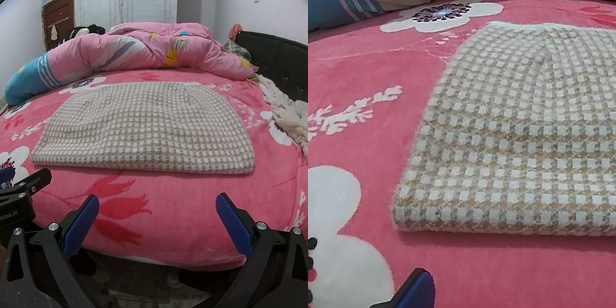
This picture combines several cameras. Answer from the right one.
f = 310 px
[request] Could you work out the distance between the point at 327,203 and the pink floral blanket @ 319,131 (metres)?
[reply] 0.115
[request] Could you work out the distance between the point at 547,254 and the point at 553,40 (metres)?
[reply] 0.248
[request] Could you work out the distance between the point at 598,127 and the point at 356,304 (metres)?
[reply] 0.228
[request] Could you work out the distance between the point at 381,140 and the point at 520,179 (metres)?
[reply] 0.154
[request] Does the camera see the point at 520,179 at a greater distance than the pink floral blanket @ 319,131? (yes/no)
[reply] no
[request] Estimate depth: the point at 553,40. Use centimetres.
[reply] 33.1
